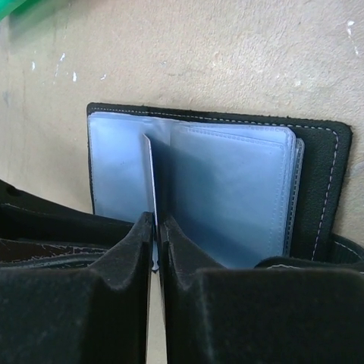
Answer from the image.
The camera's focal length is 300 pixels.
Would the gripper still be short of the thin sleeve page at 149,167 after advancing 10 mm in the direction it points? Answer yes or no.
yes
How far sideways must you move the gripper to be aligned with the thin sleeve page at 149,167?
3 mm to the left
